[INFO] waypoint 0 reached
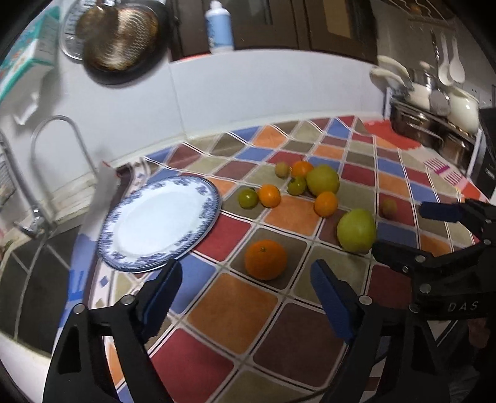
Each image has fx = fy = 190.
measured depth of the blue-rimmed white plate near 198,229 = 24.0 centimeters
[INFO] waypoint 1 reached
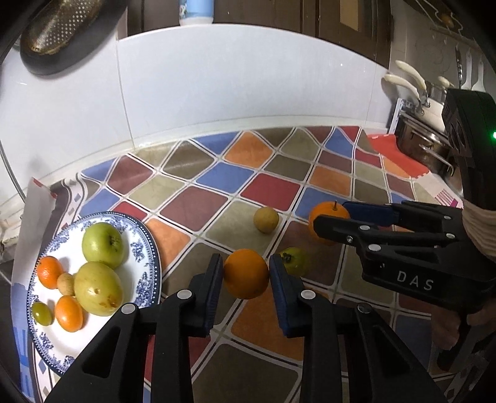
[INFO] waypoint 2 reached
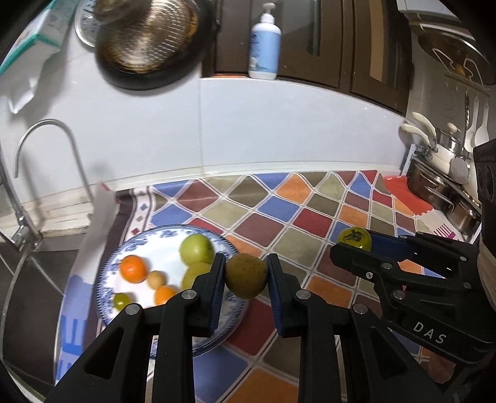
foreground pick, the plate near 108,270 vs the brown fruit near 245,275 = the brown fruit
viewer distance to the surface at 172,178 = 38.6 centimeters
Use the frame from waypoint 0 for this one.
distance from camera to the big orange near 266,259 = 17.4 centimeters
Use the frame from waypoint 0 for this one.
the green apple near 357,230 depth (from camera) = 17.3 centimeters
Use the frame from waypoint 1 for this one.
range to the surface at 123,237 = 18.8 centimeters
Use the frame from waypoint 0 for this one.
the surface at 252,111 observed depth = 44.8 centimeters
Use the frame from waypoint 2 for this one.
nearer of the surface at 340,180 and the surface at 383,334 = the surface at 383,334
